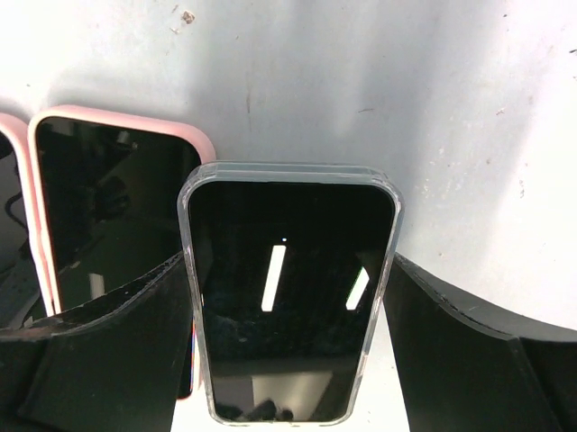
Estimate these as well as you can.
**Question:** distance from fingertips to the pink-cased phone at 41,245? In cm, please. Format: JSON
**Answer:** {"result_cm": 12.0}

